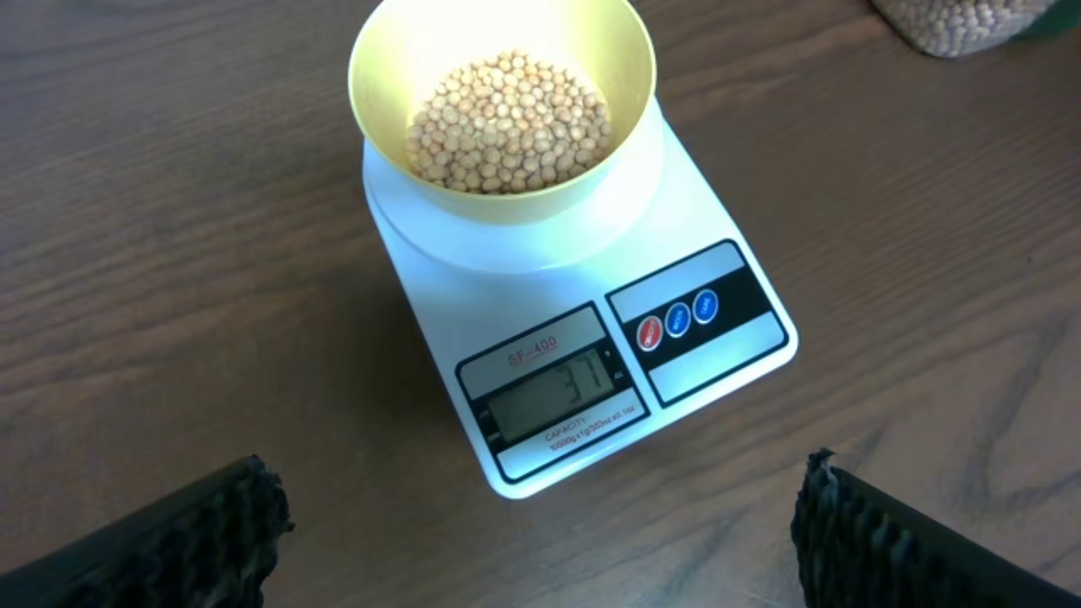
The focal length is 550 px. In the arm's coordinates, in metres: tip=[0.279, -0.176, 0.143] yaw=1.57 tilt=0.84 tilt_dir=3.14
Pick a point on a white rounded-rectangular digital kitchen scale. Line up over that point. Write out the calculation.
White rounded-rectangular digital kitchen scale: at (541, 296)
Spot straight below the gripper: (540, 514)
Offset right in the picture ≈ -0.001 m
Offset up in the picture ≈ 0.090 m
Picture right, in the arm's axes = (cos(yaw), sin(yaw)) = (cos(1.57), sin(1.57)) = (0.001, 1.000)
Picture up, in the arm's axes = (-sin(yaw), cos(yaw)) = (-1.000, 0.001)
Move = offset right × picture right + offset up × picture up = -0.001 × (0.001, 1.000) + 0.090 × (-1.000, 0.001) = (-0.090, -0.001) m
Goal = tip + move = (0.279, -0.176) + (-0.090, -0.001) = (0.189, -0.177) m
Distance to move = √((-0.090)² + (-0.001)²) = 0.090 m
Already lined up (within 0.02 m)? 0.090 ≥ 0.02, so no
